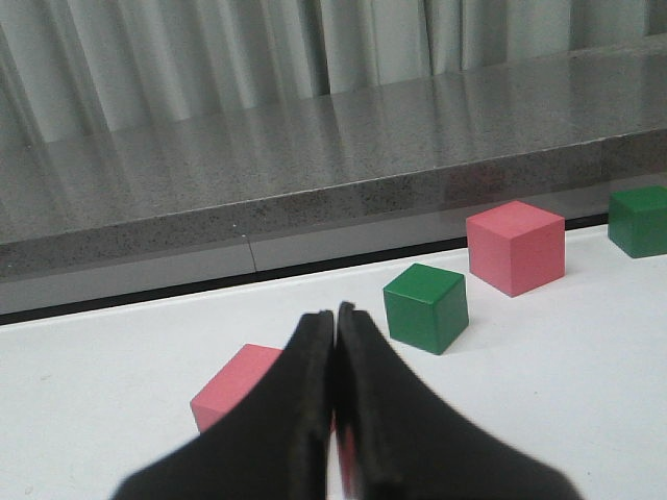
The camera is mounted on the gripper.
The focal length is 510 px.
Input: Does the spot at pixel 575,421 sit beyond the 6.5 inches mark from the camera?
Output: Yes
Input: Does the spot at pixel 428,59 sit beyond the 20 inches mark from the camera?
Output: Yes
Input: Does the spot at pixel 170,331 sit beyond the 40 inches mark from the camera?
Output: No
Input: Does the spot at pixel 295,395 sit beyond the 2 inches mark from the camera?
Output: Yes
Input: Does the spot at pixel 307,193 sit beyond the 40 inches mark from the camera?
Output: No
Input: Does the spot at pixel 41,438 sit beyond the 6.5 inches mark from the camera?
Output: Yes
